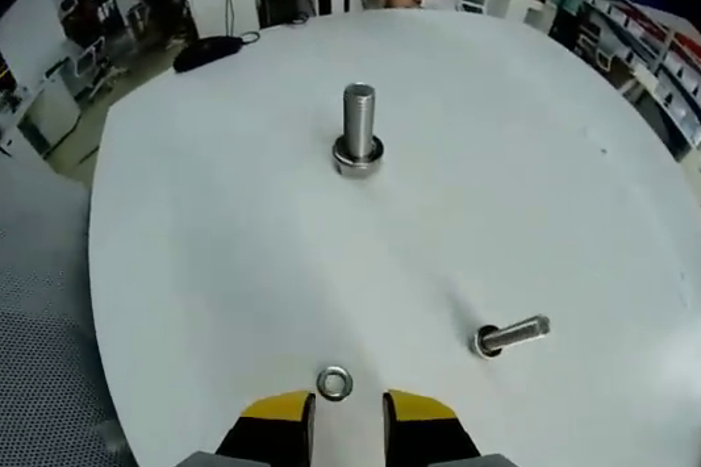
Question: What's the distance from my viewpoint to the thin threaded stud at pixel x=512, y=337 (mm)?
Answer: 109 mm

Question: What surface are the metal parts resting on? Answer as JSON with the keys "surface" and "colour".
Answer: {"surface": "table", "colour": "white"}

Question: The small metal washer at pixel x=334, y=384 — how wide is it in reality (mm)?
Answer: 20 mm

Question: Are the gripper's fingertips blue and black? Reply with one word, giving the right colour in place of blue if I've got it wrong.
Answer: Yellow

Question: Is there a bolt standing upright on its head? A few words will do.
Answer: Yes, one bolt is upright.

